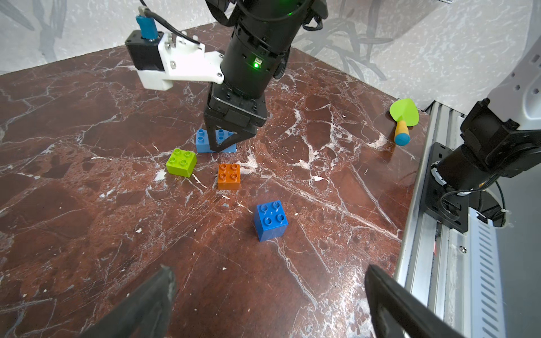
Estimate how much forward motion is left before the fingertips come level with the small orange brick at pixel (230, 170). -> 0.188 m
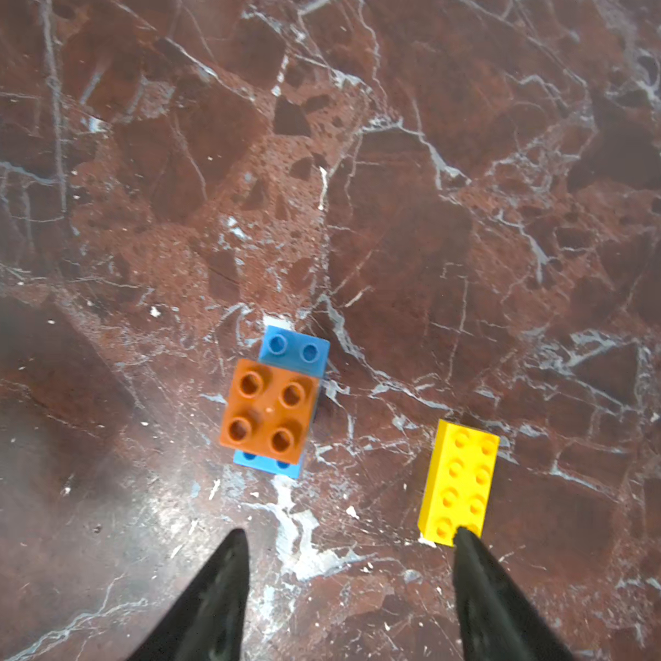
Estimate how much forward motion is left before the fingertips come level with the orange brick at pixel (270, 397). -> 0.054 m
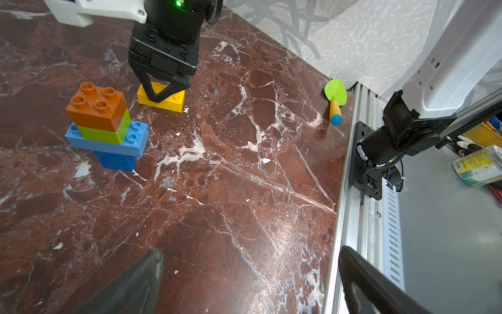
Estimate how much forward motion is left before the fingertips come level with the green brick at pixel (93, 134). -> 0.096 m
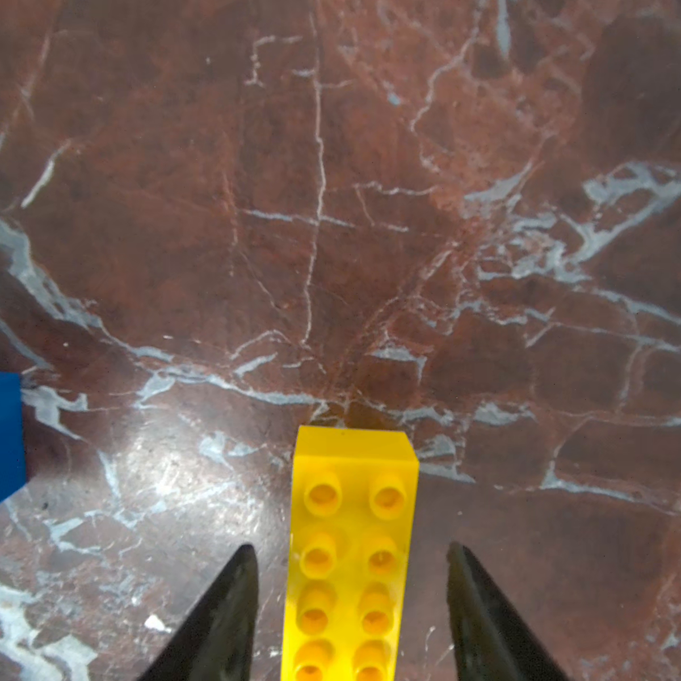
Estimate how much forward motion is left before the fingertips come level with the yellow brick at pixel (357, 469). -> 0.010 m
